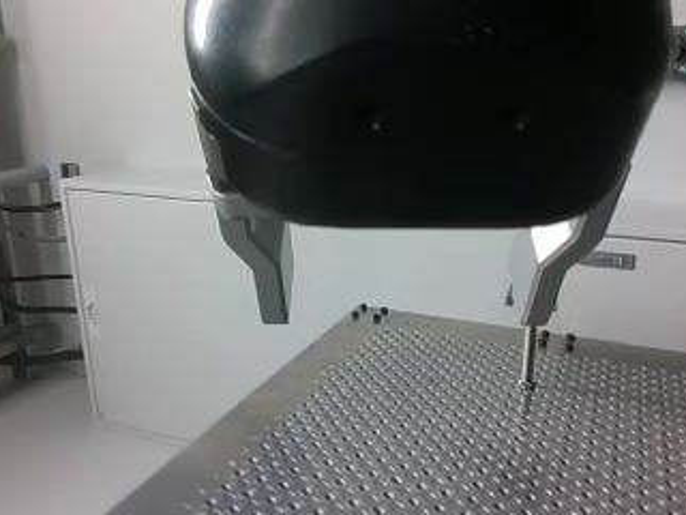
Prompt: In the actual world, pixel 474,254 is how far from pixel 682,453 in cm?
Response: 76.2 centimetres

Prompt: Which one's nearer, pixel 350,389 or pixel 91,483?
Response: pixel 350,389

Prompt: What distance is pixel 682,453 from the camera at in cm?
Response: 54.6 centimetres

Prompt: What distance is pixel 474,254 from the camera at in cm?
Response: 128.7 centimetres

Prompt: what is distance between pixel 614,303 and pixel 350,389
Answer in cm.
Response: 72.7 centimetres

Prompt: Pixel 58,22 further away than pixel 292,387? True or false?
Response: true

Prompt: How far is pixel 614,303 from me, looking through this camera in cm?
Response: 119.3 centimetres

